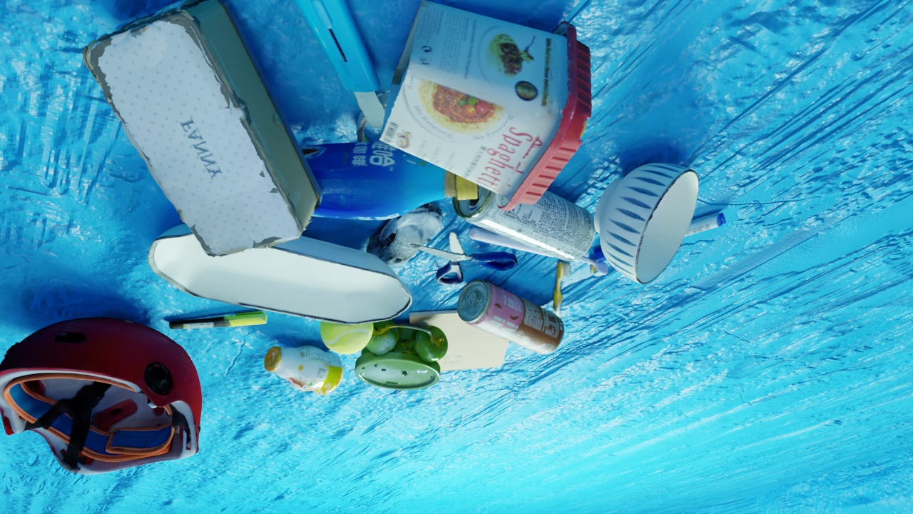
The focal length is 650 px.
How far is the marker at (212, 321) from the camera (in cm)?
81.5
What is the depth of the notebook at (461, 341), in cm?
95.1
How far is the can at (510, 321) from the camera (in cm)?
82.8
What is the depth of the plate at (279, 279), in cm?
68.3
